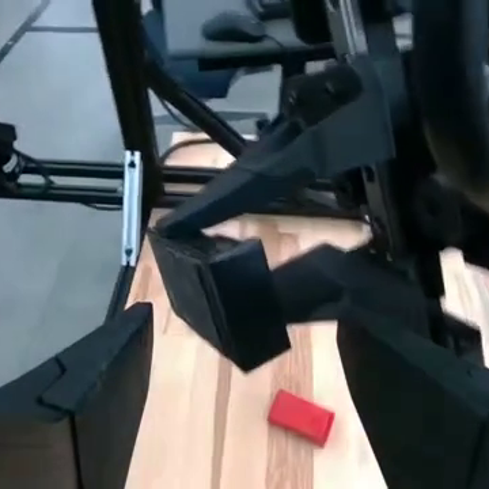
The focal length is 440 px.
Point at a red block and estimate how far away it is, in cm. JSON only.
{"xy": [296, 414], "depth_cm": 45.3}
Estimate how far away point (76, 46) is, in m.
2.90
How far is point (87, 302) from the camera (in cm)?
163.7
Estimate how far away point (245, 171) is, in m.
0.14
